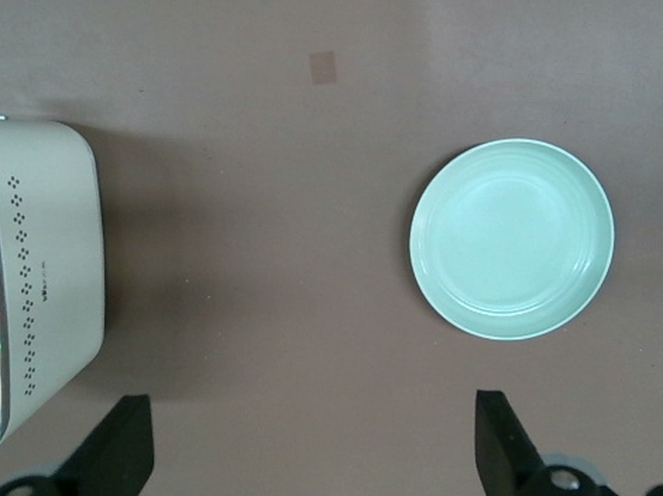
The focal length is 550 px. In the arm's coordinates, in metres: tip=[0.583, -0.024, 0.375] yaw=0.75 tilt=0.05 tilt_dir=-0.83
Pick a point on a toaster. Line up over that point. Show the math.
Toaster: pixel (0, 292)
Going straight down, the gripper lands at: (341, 207)
Gap right in the image ≈ -0.232 m
Gap up in the image ≈ -0.026 m
Image right, in the arm's axes = (cos(yaw), sin(yaw)) = (cos(0.75), sin(0.75)) = (0.732, 0.682)
Image up, in the arm's axes = (-sin(yaw), cos(yaw)) = (-0.682, 0.732)
Move = gap right * image right + gap up * image up = -0.232 * (0.732, 0.682) + (-0.026) * (-0.682, 0.732) = (-0.152, -0.177) m
Goal = tip + move = (0.583, -0.024) + (-0.152, -0.177) = (0.431, -0.201) m
Length of the move = sqrt((-0.152)^2 + (-0.177)^2) = 0.233 m
Lined up already (within 0.02 m)? 0.233 >= 0.02, so no
